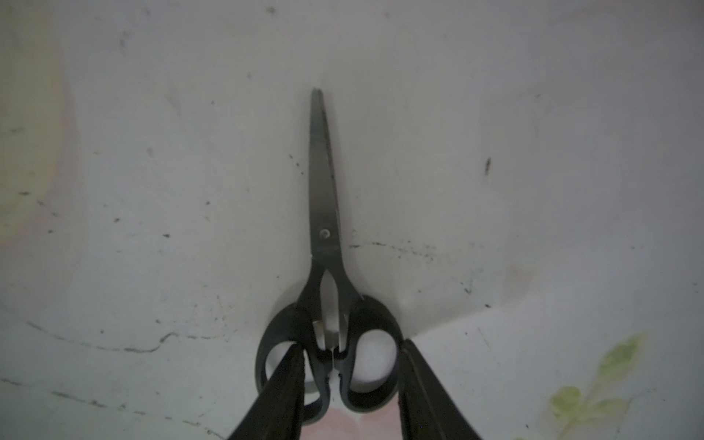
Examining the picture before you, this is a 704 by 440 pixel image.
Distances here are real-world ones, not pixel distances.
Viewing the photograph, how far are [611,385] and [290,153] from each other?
6.91 inches

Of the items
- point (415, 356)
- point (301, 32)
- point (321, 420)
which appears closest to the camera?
point (301, 32)

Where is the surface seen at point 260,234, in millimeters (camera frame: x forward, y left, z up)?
(83, 30, -6)

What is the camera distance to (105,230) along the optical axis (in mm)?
80

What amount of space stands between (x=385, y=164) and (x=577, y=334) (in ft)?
0.361

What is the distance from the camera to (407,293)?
94 mm

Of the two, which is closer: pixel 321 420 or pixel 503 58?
pixel 503 58

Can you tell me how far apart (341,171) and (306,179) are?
0.011 meters

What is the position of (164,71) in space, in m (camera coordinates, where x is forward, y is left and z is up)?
(0.068, 0.051, 0.037)

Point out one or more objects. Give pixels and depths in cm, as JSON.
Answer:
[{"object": "scissors", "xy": [323, 213], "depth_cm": 7.9}]

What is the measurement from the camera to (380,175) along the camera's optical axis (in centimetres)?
8.0

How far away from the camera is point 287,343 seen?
0.094 metres

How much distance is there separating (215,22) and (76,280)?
0.092 metres

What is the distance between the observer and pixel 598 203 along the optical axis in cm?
8.8

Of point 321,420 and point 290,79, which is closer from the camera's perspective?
point 290,79

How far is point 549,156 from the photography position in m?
0.081

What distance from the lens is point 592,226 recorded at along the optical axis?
0.090 meters

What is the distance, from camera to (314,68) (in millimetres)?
70
